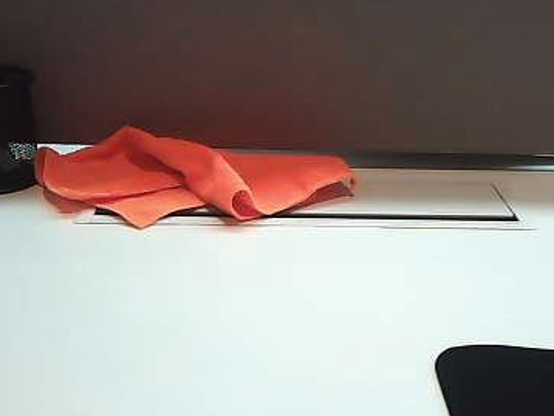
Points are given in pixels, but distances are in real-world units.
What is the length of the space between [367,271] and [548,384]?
6.65 inches

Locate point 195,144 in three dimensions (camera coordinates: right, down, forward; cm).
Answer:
(-7.5, -5.9, 66.8)

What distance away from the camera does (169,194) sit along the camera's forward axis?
2.109 feet

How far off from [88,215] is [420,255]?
0.285m

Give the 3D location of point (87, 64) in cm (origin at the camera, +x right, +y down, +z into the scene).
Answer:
(-18.0, -13.7, 69.6)

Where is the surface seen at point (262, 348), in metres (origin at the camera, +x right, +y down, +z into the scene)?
(-0.009, 0.087, 0.430)

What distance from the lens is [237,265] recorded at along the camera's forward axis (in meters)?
0.535

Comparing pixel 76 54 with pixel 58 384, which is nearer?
pixel 58 384

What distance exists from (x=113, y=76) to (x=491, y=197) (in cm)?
38.3

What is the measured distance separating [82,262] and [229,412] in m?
0.213

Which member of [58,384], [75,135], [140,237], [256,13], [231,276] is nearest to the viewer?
[58,384]

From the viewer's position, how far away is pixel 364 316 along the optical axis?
1.524 feet

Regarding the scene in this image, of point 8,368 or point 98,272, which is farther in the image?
point 98,272

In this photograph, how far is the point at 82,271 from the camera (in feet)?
1.720

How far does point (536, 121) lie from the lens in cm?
70.6

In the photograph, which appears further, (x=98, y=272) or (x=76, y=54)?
(x=76, y=54)

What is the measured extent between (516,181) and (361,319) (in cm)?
32.9

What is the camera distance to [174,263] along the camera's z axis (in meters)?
0.535

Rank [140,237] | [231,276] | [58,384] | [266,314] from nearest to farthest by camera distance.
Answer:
[58,384] < [266,314] < [231,276] < [140,237]

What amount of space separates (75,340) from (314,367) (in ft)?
0.490

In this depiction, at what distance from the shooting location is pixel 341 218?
616 millimetres

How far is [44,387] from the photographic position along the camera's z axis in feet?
1.303

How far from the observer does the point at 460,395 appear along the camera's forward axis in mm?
382
